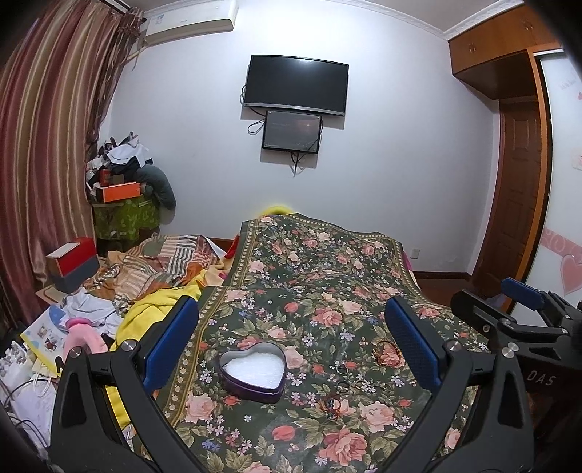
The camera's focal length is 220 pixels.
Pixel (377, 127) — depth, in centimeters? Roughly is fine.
149 cm or so.
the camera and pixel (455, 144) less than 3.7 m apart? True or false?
True.
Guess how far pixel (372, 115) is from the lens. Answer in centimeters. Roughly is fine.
I'd say 146 cm.
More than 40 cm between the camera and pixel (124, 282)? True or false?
True.
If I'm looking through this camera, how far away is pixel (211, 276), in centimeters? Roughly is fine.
Close to 69 cm.
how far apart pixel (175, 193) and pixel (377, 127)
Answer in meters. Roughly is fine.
Straight line: 1.69 m.
